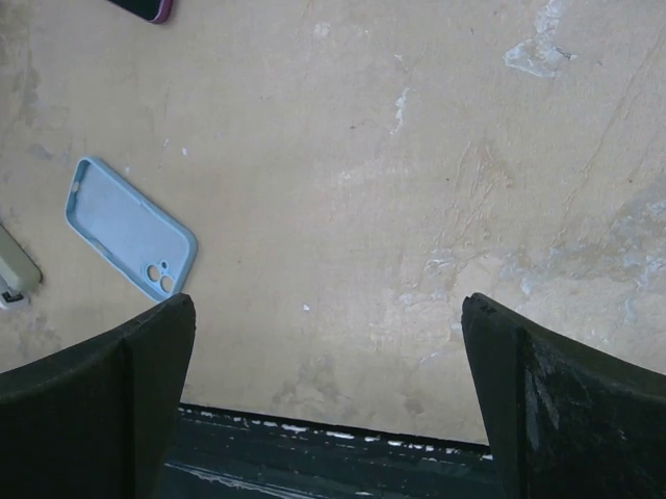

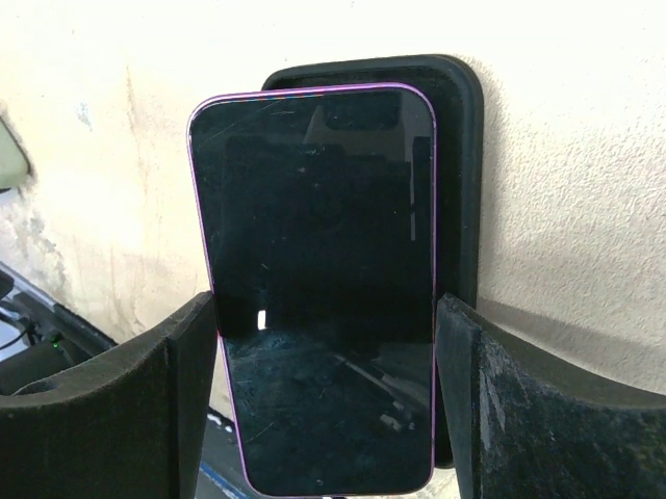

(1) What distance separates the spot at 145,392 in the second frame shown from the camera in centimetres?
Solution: 8.7 centimetres
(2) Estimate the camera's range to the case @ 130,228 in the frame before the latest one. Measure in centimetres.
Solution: 41.9 centimetres
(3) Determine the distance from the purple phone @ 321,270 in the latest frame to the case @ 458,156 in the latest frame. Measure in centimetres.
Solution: 5.2 centimetres
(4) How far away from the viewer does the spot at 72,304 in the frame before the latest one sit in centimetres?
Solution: 47.9 centimetres
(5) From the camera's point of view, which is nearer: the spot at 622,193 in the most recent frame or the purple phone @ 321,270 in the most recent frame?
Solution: the spot at 622,193 in the most recent frame
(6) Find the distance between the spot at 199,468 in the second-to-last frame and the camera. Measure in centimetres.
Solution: 42.8 centimetres
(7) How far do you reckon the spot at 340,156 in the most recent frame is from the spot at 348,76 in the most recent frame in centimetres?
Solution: 3.0 centimetres
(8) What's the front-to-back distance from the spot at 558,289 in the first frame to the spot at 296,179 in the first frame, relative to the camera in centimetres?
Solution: 6.4 centimetres
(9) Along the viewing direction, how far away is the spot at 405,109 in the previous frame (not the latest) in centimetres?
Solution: 29.1 centimetres
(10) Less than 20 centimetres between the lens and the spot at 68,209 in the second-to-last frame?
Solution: no
